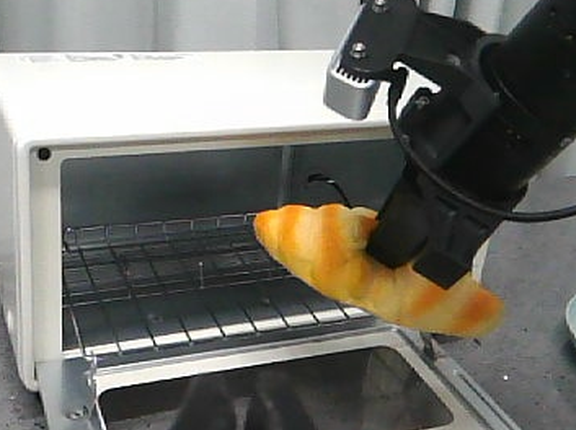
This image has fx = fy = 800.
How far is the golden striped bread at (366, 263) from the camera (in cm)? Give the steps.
Physical size ≈ 13.3 cm
Opposite edges: (281, 208), (473, 334)
Apparent size = √((473 − 281)² + (334 − 208)²) = 230 px
Distance from the camera = focal length × physical size ÷ apparent size = 800 × 13.3 ÷ 230 = 46.3 cm
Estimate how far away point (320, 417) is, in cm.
52.8
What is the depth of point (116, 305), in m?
0.605
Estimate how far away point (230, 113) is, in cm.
53.3
